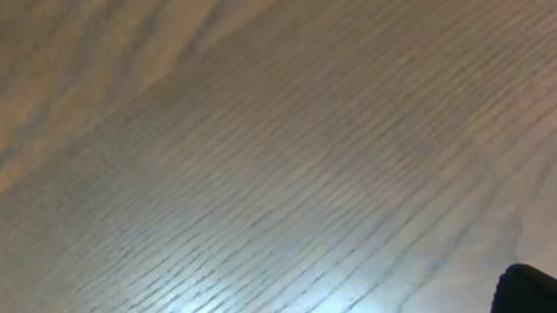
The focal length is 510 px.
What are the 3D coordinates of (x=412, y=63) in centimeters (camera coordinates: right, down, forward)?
(6.4, -4.6, 25.5)

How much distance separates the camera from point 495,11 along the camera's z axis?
25.4 cm

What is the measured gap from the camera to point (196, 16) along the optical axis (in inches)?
9.59

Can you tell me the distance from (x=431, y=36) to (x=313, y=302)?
0.482 ft

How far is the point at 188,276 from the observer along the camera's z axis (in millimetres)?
267

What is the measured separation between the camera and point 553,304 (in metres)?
0.084

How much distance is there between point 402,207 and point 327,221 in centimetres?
3.8

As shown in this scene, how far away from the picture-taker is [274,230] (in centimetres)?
26.6

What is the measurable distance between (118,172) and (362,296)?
5.58 inches

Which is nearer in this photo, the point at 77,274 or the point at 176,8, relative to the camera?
the point at 176,8

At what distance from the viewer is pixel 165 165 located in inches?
10.06

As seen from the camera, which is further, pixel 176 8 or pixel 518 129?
pixel 518 129

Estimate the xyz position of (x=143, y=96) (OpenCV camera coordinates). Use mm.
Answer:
(-68, -30, 249)

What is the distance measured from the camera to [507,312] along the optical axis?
0.314 ft

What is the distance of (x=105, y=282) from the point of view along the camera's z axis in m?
0.264

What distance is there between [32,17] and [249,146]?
0.127 metres

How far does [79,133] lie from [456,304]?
213mm

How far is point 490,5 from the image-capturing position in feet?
0.830

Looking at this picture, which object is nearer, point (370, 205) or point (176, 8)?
point (176, 8)

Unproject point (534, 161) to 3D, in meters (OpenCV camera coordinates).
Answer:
(0.125, 0.002, 0.268)

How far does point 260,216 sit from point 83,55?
12.1cm
